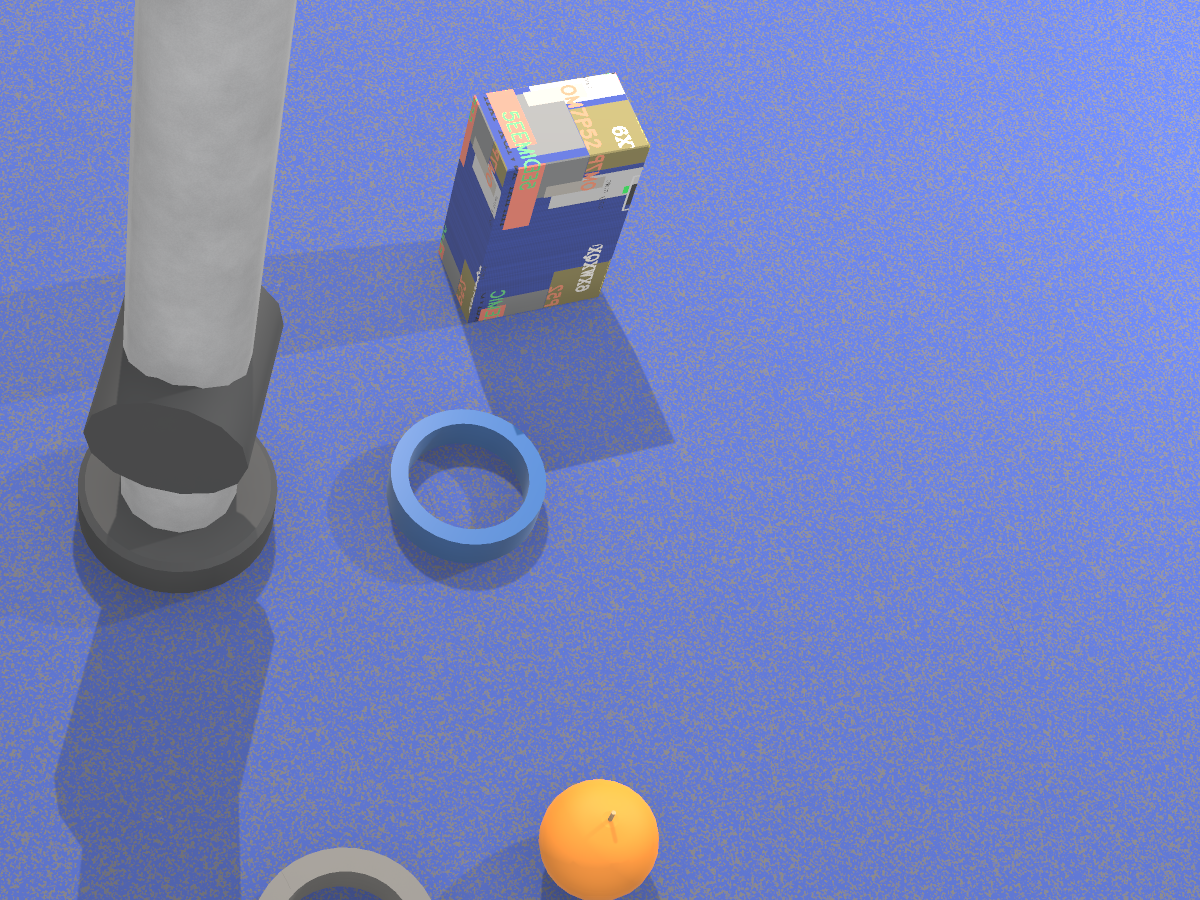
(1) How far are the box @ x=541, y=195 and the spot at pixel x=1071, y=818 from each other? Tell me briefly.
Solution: It's about 0.50 m.
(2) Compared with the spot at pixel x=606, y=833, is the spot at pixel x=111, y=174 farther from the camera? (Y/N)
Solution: Y
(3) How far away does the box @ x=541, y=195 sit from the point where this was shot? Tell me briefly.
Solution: 1.33 m.
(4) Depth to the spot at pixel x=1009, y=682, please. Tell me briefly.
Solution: 1.36 m.
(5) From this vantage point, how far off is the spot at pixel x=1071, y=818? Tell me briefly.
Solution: Depth: 1.32 m.
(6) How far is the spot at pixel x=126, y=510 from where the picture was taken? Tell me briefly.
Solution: Somewhere near 1.26 m.
